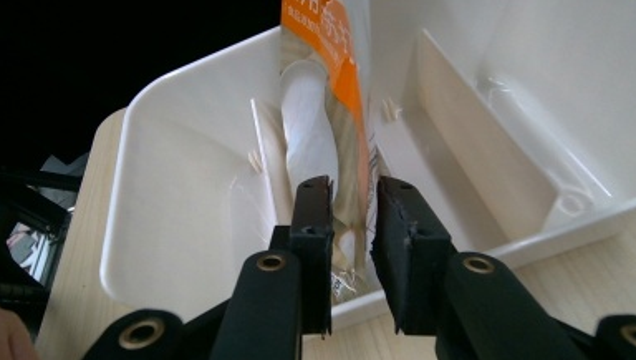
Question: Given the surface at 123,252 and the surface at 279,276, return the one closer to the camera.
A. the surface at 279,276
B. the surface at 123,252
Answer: A

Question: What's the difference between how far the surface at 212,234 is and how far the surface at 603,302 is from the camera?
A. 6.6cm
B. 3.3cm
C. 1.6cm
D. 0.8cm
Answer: A

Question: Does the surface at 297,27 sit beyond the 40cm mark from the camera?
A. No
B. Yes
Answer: A

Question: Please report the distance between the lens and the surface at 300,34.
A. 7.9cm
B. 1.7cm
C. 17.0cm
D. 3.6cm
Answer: C

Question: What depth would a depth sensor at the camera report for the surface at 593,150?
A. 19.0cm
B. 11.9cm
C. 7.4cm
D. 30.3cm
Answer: A

